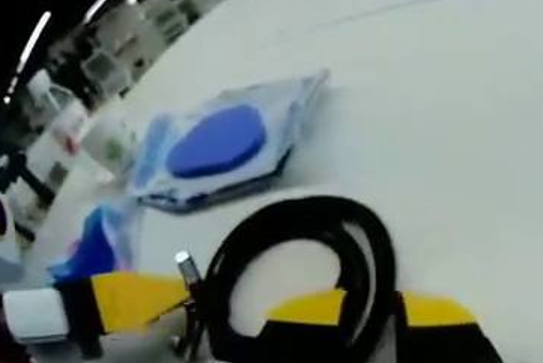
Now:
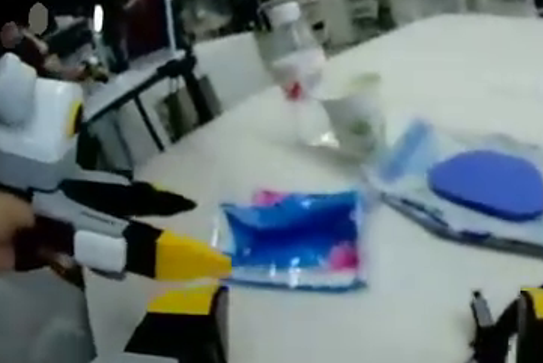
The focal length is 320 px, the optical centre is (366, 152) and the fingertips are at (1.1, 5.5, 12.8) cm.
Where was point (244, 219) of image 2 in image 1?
[60, 273]
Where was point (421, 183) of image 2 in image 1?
[165, 172]
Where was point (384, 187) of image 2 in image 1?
[137, 192]
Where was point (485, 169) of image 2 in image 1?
[209, 133]
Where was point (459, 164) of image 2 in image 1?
[190, 140]
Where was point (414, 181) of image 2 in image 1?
[161, 174]
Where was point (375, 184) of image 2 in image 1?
[131, 193]
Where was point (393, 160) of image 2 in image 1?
[143, 165]
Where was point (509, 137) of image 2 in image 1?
[230, 92]
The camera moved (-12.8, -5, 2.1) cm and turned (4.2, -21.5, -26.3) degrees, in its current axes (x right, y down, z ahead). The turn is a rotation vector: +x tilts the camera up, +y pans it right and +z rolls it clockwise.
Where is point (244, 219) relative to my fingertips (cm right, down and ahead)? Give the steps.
In image 1: (60, 273)
Lens distortion: too large to triangulate
Estimated depth ≈ 25.8 cm
Right of the camera ≈ -10.5 cm
Down from the camera ≈ 5.8 cm
Offset = (right, down, depth) - fingertips = (-10.5, 5.8, 25.8) - (1.1, 5.5, 12.8) = (-11.6, 0.3, 13.0) cm
Is that point where the fingertips would close? no
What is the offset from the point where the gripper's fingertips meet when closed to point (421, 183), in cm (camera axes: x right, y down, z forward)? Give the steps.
In image 1: (165, 172)
Lens distortion: too large to triangulate
Estimated depth ≈ 28.8 cm
Right of the camera = (x - centre x) × depth / focal length = (421 - 366) × 28.8 / 320 = 5.0 cm
Down from the camera = (y - centre y) × depth / focal length = (183 - 152) × 28.8 / 320 = 2.8 cm
Offset = (right, down, depth) - fingertips = (5.0, 2.8, 28.8) - (1.1, 5.5, 12.8) = (3.9, -2.7, 16.0) cm
Is that point where the fingertips would close? no
